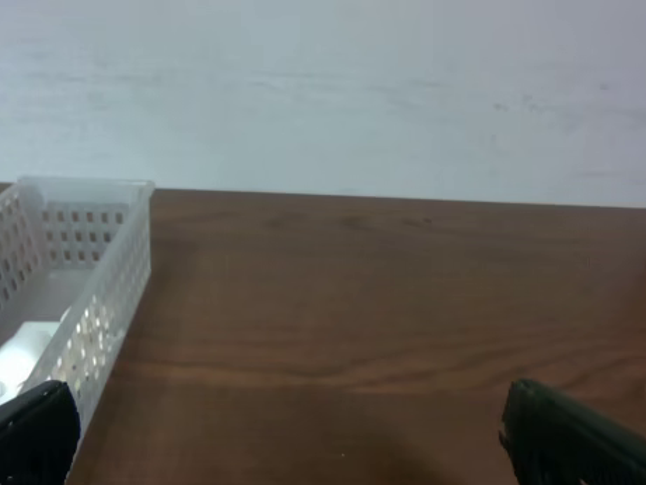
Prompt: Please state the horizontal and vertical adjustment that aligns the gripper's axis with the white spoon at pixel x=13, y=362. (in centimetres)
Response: 19.1 centimetres left, 13.3 centimetres down

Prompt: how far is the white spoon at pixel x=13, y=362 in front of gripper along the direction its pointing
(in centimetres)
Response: 18.4 centimetres

